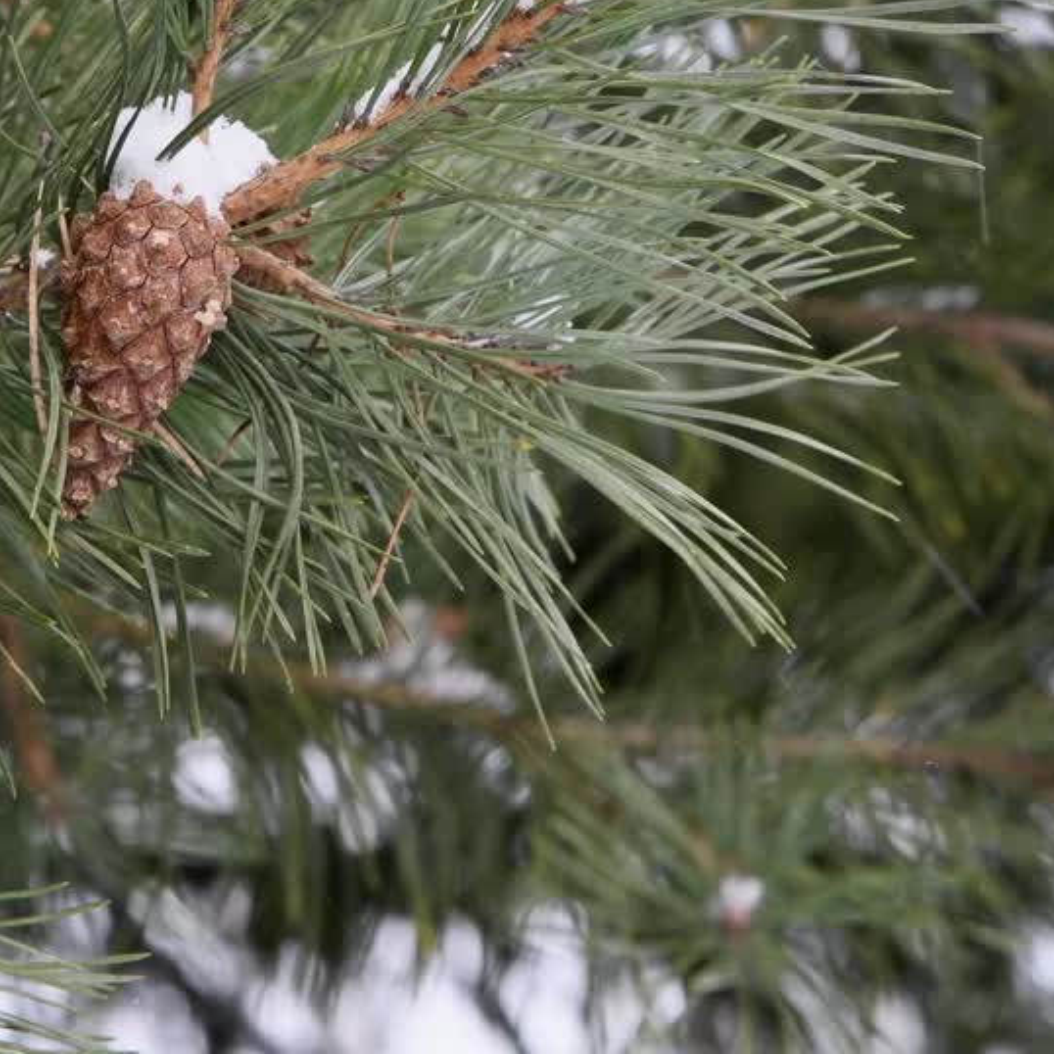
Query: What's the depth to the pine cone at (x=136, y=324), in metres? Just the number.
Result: 0.462
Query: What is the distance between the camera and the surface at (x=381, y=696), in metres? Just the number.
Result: 0.897
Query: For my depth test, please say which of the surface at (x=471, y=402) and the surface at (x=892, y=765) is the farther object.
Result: surface at (x=892, y=765)
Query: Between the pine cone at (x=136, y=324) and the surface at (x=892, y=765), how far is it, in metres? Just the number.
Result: 0.523
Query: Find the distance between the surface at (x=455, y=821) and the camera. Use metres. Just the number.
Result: 0.916
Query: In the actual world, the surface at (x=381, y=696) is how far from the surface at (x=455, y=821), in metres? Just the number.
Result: 0.046
